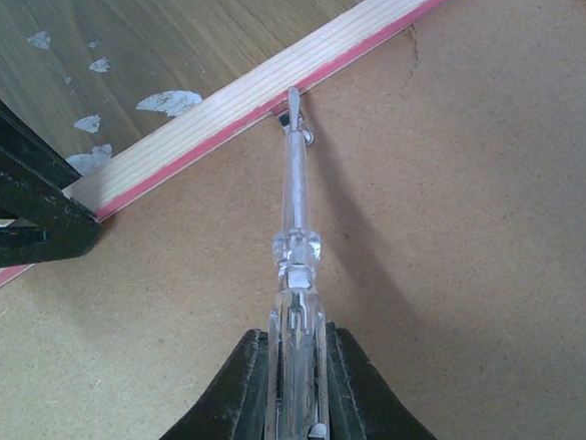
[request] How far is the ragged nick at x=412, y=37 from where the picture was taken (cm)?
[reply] 14.5 cm
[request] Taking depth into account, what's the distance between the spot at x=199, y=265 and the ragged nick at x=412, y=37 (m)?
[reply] 0.113 m
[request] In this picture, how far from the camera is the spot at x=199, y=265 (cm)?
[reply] 12.9 cm
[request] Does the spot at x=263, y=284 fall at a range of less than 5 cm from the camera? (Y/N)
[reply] N
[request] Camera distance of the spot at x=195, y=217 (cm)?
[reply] 13.3 cm
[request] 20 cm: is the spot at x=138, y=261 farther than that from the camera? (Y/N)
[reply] N
